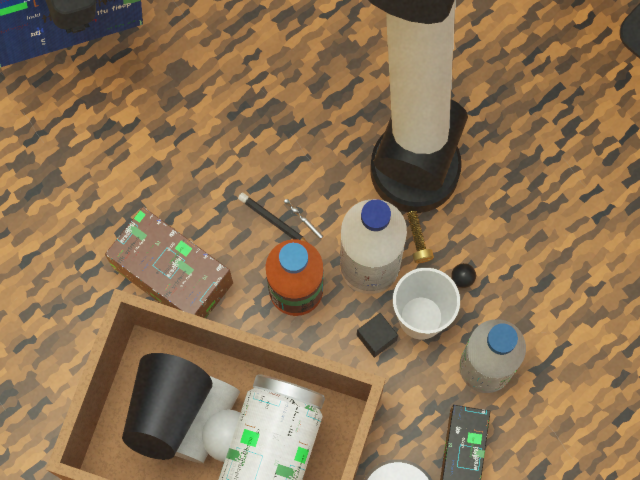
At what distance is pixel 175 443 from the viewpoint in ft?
4.903

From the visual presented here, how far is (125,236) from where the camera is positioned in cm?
163.7

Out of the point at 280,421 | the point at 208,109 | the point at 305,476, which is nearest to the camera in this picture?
the point at 280,421

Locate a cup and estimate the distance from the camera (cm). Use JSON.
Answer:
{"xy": [164, 404], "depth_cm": 149.3}

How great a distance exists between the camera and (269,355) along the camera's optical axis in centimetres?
157.5

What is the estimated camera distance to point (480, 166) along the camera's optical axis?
1726mm

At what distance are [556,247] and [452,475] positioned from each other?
29.6cm

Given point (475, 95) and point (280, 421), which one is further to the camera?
point (475, 95)

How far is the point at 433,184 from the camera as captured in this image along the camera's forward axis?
63.13 inches

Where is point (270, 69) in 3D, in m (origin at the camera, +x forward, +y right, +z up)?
(1.758, -0.059, 0.202)

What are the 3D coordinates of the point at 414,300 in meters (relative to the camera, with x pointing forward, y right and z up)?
(1.680, 0.107, -0.068)

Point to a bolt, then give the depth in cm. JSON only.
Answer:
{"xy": [419, 240], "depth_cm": 168.7}

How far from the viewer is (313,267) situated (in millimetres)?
1571

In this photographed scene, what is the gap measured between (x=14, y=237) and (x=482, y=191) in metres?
0.541

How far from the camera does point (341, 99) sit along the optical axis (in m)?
1.748

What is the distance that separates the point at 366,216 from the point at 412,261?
0.219 metres

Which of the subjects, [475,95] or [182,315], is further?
[475,95]

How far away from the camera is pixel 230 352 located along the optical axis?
1640 millimetres

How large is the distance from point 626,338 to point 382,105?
38.9 centimetres
